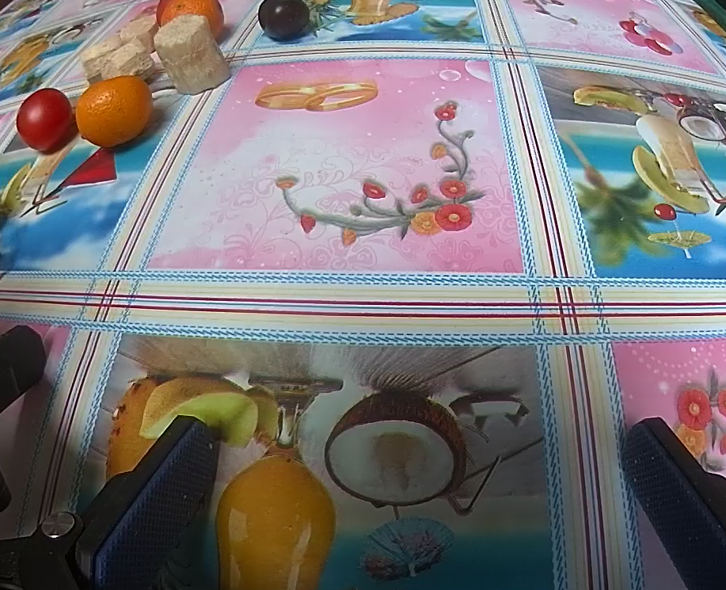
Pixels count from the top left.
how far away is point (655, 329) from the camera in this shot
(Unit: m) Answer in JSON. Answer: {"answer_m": 0.121}
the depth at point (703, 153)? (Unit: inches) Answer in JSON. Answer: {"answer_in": 6.4}
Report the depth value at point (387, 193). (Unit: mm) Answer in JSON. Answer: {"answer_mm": 160}
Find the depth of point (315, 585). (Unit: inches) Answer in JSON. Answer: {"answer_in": 3.7}
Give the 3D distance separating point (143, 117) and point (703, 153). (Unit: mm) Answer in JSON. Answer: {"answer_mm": 238}
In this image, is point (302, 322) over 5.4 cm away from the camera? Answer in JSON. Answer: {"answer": true}
